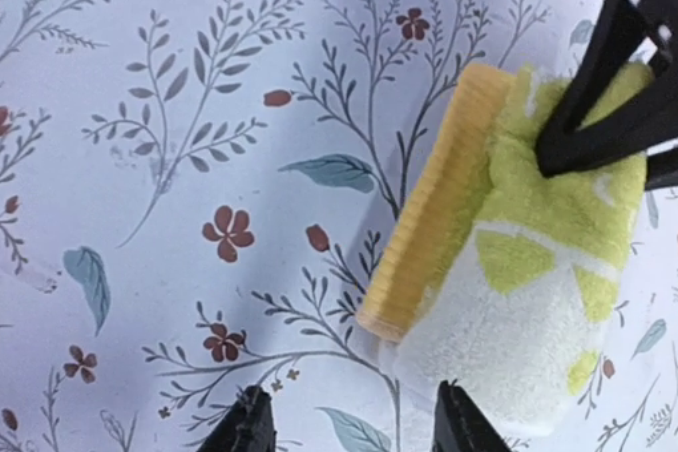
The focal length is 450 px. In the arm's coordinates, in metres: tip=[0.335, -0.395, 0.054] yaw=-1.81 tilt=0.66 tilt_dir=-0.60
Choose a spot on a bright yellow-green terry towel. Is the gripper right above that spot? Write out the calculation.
Bright yellow-green terry towel: pixel (512, 315)
Spot straight below the gripper: (315, 358)
Error right in the picture: about 0.049 m
Error up in the picture: about 0.016 m
Picture right, in the arm's axes = (cos(yaw), sin(yaw)) = (cos(-1.81), sin(-1.81)) = (-0.237, -0.972)
Picture up, in the arm's axes = (-sin(yaw), cos(yaw)) = (0.972, -0.237)
Move = error right * picture right + error up * picture up = 0.049 * (-0.237, -0.972) + 0.016 * (0.972, -0.237) = (0.004, -0.051) m
Goal = tip + move = (0.335, -0.395) + (0.004, -0.051) = (0.339, -0.446) m
Length of the move = sqrt(0.004^2 + (-0.051)^2) = 0.051 m
Lined up (within 0.02 m)? 0.051 >= 0.02, so no
